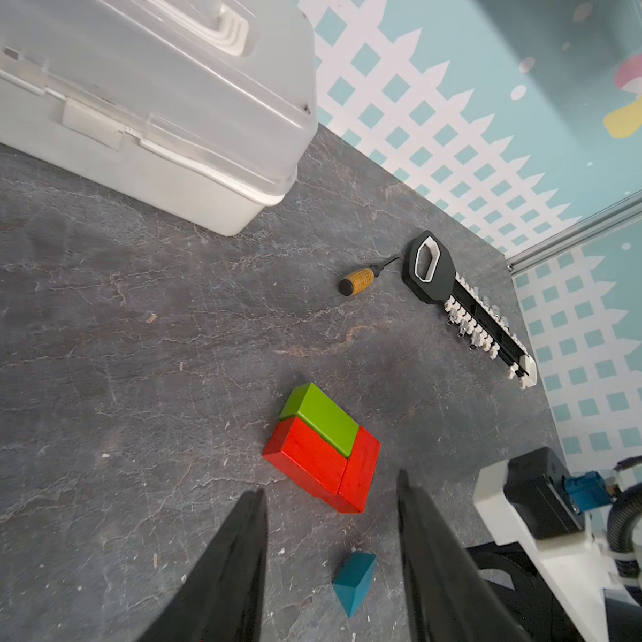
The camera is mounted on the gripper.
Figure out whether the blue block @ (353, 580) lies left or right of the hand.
right

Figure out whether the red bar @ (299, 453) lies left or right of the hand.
left

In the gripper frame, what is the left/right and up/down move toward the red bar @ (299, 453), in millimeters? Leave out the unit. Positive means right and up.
(-21, -122)

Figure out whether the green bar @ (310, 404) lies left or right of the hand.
left

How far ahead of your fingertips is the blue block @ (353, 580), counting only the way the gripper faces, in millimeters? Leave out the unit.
98

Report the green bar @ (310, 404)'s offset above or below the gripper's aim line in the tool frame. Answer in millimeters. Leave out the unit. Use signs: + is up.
-106

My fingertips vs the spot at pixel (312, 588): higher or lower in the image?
higher

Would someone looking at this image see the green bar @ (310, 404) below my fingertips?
no

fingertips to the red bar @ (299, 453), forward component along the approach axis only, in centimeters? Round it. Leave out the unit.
13

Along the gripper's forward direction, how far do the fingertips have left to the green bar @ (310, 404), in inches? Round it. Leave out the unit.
7

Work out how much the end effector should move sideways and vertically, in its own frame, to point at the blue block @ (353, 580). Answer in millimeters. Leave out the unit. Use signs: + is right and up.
(20, -213)

